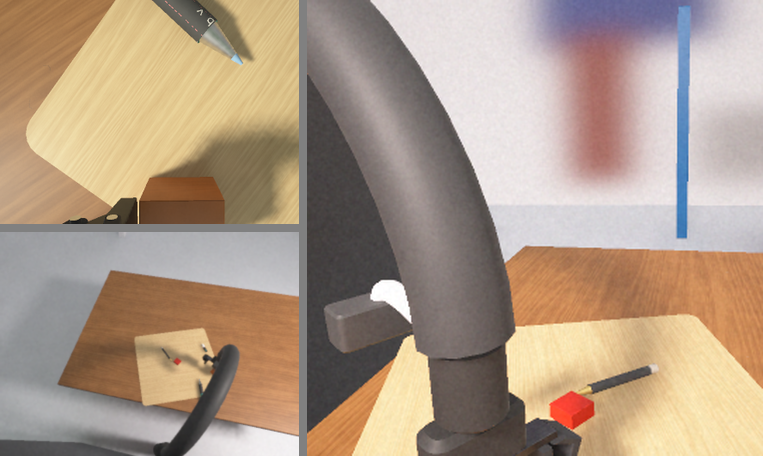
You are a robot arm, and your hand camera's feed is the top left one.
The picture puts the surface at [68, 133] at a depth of 16.8 cm.
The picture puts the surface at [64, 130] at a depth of 16.8 cm.
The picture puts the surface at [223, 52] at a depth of 14.4 cm.
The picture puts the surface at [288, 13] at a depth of 14.9 cm.
